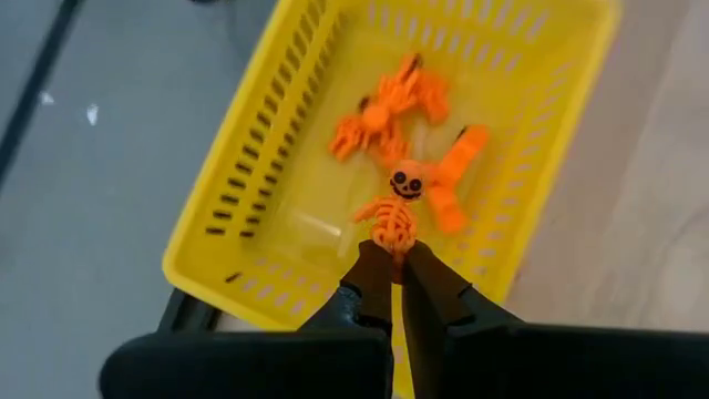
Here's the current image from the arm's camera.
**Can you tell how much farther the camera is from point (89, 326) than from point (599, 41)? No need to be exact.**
69 millimetres

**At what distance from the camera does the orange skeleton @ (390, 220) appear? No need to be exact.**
106 millimetres

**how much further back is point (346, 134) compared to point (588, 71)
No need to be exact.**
53 millimetres

